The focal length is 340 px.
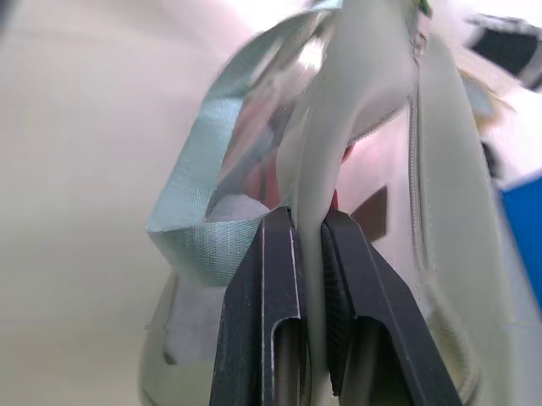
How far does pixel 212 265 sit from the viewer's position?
105mm

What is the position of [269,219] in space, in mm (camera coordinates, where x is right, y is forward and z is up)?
(1, 78, -4)

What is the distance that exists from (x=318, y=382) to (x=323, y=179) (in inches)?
1.75

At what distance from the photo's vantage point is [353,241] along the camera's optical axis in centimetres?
6.9

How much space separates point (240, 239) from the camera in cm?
9.8

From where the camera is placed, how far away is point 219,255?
0.102 meters

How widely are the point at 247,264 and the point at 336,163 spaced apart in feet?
0.114

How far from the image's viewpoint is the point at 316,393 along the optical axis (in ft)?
0.219

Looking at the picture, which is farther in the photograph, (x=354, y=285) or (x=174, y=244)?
(x=174, y=244)

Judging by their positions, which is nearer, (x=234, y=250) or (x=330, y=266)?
(x=330, y=266)

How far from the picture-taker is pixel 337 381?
2.54 inches

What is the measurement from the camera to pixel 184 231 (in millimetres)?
106

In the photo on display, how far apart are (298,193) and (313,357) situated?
0.036m

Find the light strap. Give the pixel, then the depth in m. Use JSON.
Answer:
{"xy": [212, 228], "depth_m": 0.102}

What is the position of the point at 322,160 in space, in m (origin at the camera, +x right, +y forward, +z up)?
(0.014, 0.082, 0.010)

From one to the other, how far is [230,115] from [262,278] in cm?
11.5

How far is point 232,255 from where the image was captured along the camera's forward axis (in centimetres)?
10.1
